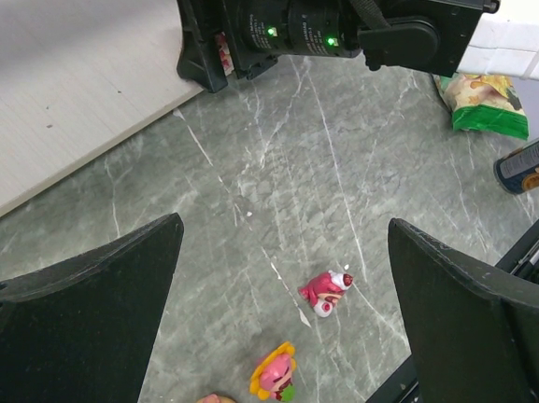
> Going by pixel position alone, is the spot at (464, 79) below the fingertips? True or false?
False
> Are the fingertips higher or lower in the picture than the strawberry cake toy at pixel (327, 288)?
Higher
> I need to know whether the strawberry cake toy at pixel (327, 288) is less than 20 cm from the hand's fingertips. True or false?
False
